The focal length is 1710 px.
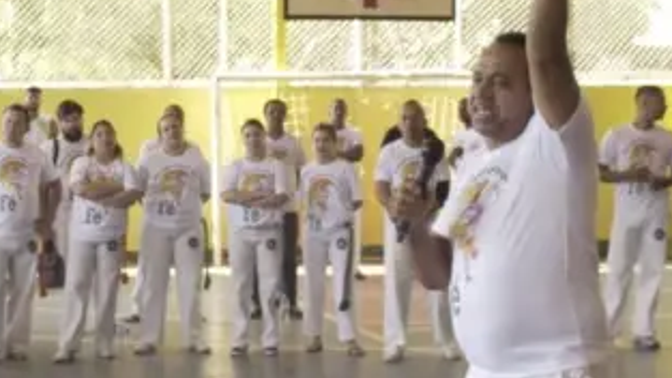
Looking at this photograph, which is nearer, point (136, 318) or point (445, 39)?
point (136, 318)

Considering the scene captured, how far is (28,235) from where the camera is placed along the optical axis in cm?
1339

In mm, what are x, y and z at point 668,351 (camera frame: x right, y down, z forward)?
(2674, 1309, 14019)

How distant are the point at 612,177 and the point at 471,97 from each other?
948 cm

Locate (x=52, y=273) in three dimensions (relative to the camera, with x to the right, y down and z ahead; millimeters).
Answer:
(-3123, 935, 18689)

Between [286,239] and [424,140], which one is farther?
[286,239]

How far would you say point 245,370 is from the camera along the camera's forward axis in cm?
1297

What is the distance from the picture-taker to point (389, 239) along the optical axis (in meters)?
14.1

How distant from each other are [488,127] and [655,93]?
9631 millimetres

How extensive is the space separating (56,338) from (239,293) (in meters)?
2.10

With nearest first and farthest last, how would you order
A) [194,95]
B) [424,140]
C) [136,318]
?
[424,140] < [136,318] < [194,95]

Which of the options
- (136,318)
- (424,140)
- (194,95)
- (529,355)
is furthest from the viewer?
(194,95)

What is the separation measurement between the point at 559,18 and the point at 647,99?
9.97 meters

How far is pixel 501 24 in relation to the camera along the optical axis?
23.8 m

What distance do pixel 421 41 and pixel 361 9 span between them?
284 centimetres

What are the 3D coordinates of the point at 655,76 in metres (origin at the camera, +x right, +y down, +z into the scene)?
(4.49, -1.58, 24.54)

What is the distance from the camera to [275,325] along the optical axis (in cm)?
1398

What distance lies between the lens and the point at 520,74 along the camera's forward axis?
4.57 m

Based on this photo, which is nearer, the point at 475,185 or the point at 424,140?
the point at 475,185

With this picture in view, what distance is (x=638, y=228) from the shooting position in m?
14.0

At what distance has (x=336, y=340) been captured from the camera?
14.9 meters

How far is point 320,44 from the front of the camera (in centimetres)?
2359

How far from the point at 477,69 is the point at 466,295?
0.61m
